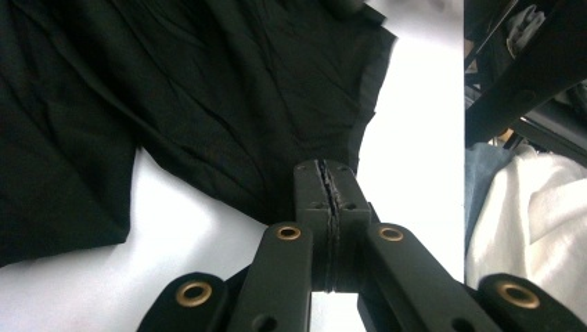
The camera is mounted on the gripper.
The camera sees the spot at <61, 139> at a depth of 5 inches.
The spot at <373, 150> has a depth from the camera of 7 inches.
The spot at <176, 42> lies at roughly 6 inches from the camera.
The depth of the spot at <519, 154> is 13 inches.
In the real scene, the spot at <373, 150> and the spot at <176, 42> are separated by 5 inches, point to point.
